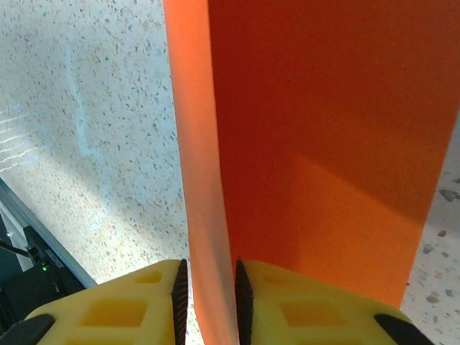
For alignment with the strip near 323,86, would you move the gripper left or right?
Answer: Right.
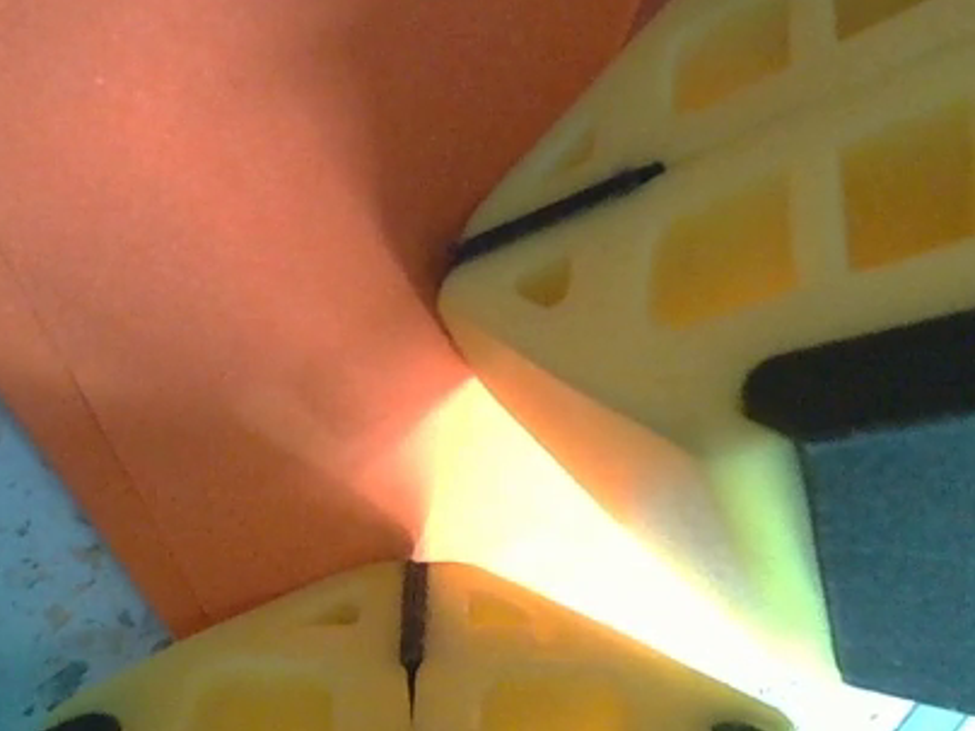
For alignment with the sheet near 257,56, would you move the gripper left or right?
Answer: Left.
